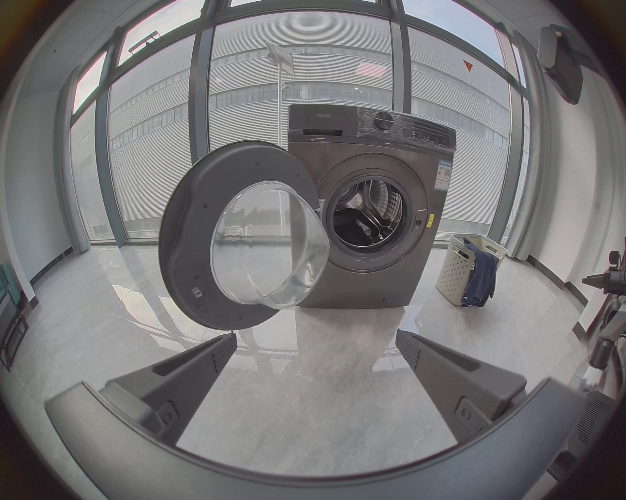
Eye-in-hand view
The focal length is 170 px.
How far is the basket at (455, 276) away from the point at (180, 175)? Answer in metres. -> 2.077
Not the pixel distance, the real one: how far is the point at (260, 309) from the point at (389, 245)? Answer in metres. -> 0.521
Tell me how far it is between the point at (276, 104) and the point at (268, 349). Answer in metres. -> 1.494
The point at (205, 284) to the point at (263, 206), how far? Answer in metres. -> 0.189
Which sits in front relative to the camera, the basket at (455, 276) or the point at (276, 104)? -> basket at (455, 276)
